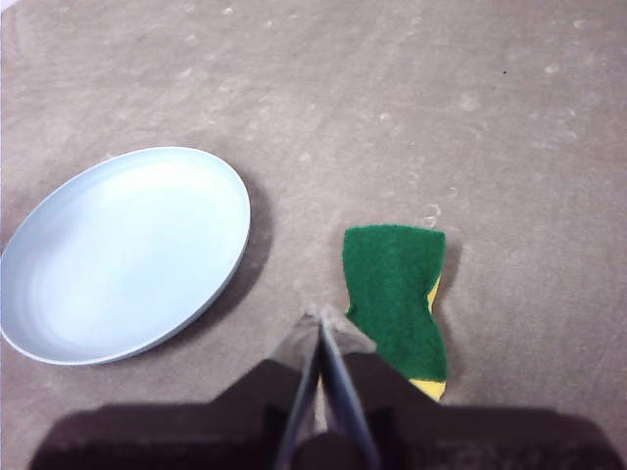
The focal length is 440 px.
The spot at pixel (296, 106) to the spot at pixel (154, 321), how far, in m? ~0.251 m
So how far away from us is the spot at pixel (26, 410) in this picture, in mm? ~294 mm
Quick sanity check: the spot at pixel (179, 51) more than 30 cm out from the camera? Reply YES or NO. YES
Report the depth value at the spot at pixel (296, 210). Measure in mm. ~361 mm
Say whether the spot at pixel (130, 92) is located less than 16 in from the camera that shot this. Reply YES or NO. NO
